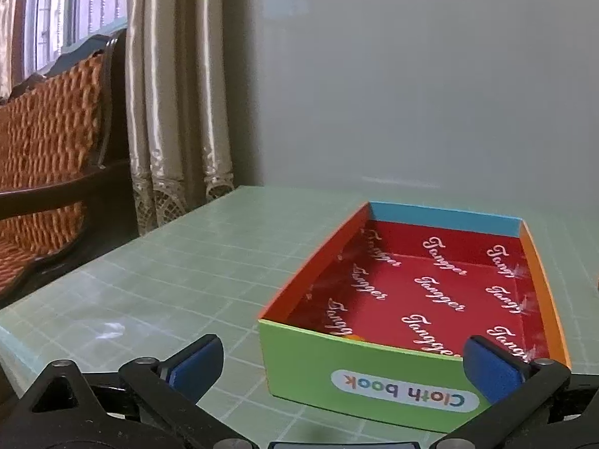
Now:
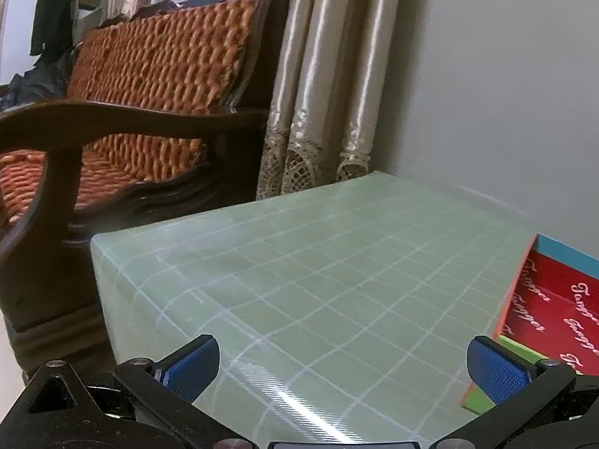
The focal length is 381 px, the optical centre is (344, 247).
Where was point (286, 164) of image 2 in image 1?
[156, 204]
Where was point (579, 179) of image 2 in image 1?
[435, 134]
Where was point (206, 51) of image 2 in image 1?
[69, 116]
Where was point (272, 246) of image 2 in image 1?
[120, 287]
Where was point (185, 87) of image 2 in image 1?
[59, 156]
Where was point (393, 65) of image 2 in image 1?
[234, 80]
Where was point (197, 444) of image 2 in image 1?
on the gripper
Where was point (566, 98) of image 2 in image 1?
[401, 59]
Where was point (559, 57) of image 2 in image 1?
[384, 22]
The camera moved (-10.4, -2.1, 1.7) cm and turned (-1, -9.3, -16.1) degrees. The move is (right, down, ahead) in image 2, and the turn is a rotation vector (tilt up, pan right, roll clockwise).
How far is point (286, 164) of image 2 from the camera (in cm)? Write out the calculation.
Match in image 1: (156, 204)
Lens distortion: too large to triangulate
Depth ≈ 69.5 cm
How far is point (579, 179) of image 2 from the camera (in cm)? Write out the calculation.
Match in image 1: (435, 134)
Lens distortion: too large to triangulate
Depth ≈ 54.8 cm
